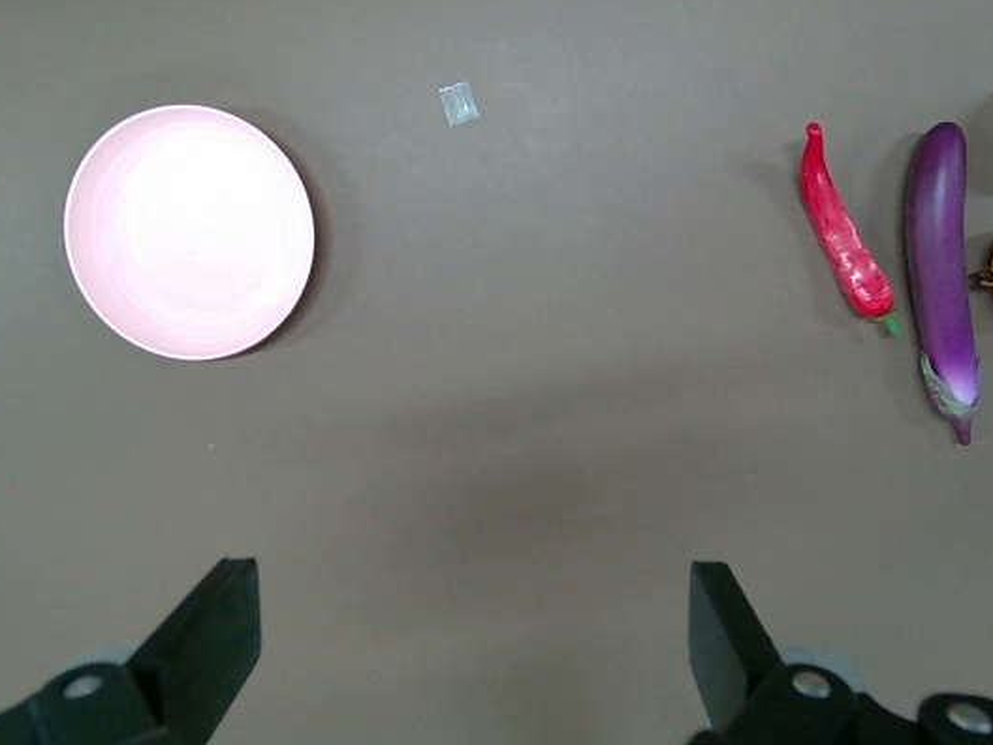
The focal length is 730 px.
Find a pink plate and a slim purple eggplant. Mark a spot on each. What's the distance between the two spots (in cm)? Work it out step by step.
Pink plate: pixel (189, 213), depth ≈ 58.1 cm
Slim purple eggplant: pixel (937, 185), depth ≈ 53.0 cm
Gap in the image plane ≈ 57.1 cm
Depth gap = 58.1 - 53.0 = 5.1 cm
Total distance = √(gap in the image plane² + depth gap²) = √(57.1² + 5.1²) = 57.3 cm
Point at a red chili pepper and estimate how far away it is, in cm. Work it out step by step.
Location: (862, 279)
Opposite edges: (804, 150), (880, 321)
Size in the image = √((880 - 804)² + (321 - 150)²) = 187 px
Physical size ≈ 14.4 cm
Distance from the camera = focal length × physical size / size in the image = 730 × 14.4 / 187 = 56.2 cm
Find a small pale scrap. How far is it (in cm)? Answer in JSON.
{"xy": [456, 96], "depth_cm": 57.0}
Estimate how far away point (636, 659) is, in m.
0.618
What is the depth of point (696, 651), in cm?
14.3
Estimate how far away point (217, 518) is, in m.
0.617
